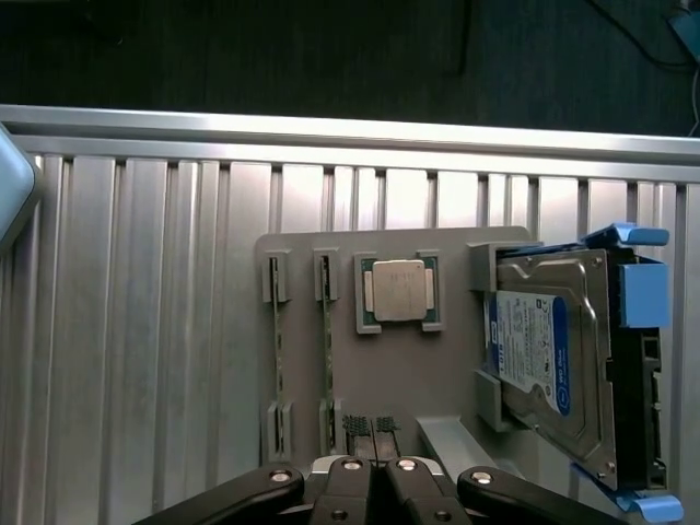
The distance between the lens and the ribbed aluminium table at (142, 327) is 32 cm.
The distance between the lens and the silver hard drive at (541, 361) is 23 cm.
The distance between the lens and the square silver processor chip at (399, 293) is 31 cm.
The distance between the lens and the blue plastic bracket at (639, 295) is 17 cm.
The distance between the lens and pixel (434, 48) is 121 cm.
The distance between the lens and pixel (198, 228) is 33 cm.
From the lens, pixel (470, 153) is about 34 cm away.
